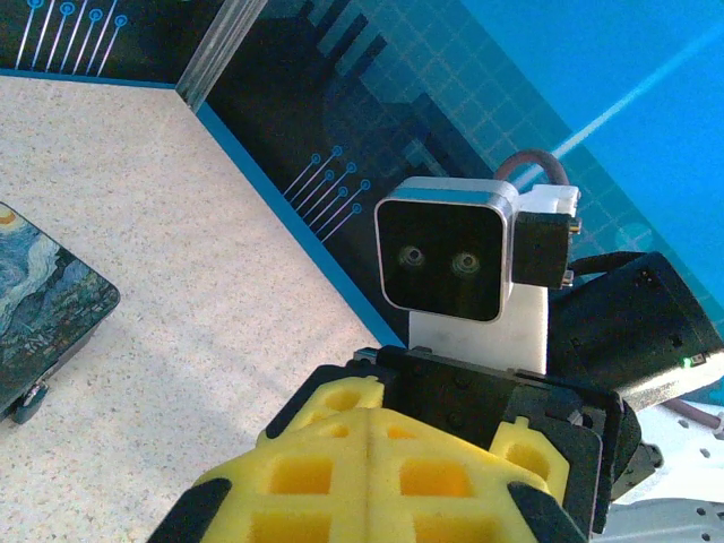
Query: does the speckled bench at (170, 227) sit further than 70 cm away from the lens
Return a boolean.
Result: false
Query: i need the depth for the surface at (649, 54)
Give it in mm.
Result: Somewhere near 521 mm.
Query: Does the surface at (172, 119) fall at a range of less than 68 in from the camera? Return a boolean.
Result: true
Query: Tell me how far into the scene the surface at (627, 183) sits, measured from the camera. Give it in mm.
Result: About 571 mm.
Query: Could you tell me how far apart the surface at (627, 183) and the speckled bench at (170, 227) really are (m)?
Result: Straight line: 0.594 m.
